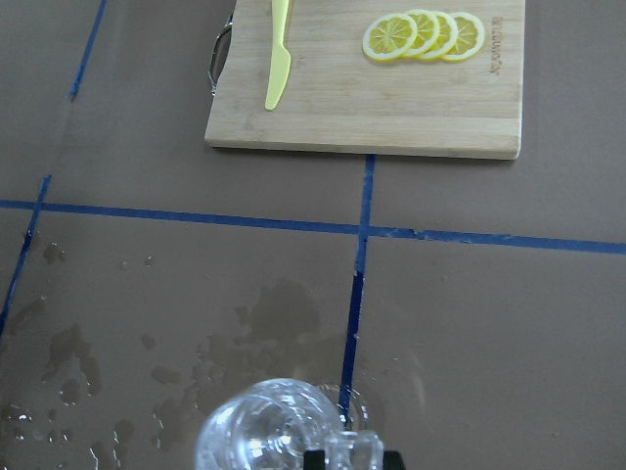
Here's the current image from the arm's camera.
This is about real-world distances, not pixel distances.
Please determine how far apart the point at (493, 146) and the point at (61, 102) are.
It's about 54.0 centimeters.
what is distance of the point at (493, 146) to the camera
The depth is 43.3 centimeters.
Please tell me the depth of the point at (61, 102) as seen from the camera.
59.7 centimeters from the camera.
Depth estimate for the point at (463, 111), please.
Close to 45.1 centimeters.
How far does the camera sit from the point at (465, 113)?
Around 45.0 centimeters.
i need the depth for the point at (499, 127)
Its depth is about 43.7 centimeters.
